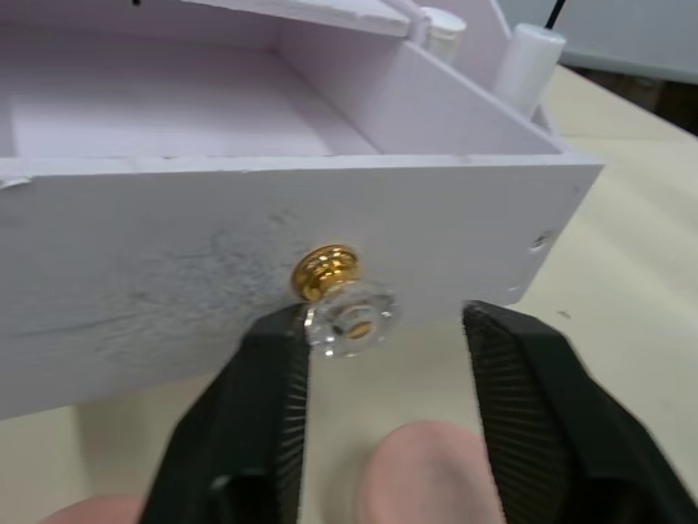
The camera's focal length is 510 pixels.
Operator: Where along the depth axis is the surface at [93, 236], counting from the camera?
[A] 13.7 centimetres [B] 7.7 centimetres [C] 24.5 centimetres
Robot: B
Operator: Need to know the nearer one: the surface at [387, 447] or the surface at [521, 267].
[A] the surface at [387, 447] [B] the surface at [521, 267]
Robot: B
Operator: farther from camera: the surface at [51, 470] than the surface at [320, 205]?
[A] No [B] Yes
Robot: B
